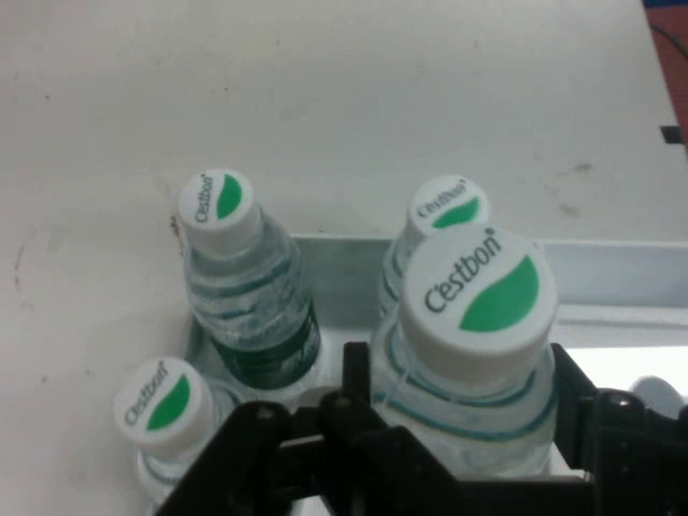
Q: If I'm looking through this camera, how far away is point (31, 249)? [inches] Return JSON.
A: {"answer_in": 19.3}
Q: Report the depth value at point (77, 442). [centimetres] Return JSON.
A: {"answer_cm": 41.7}
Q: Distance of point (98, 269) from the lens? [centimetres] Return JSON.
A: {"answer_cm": 47.8}
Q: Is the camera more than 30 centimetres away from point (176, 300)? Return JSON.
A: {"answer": true}
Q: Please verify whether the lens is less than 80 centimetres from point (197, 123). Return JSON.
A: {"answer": true}
